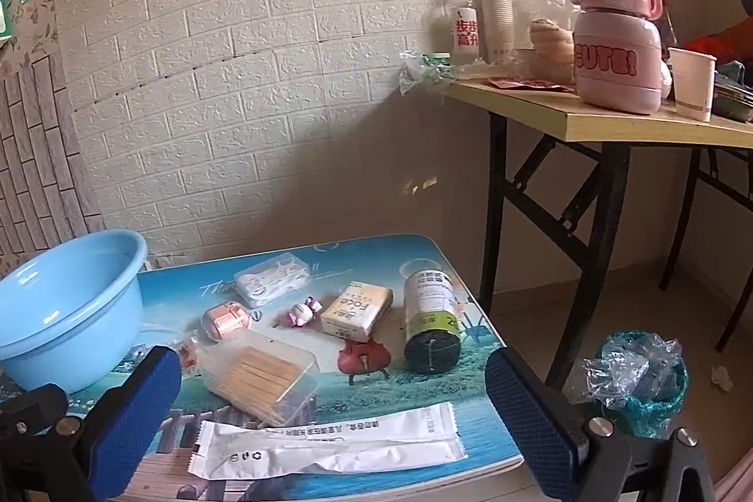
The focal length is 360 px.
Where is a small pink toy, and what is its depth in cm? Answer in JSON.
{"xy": [300, 315], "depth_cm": 35.0}
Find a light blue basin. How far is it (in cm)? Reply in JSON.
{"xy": [57, 293], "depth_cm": 39.0}
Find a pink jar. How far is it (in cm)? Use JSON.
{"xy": [616, 85], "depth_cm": 24.4}
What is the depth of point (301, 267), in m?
0.424
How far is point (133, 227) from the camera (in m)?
0.929
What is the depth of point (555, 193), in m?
0.864
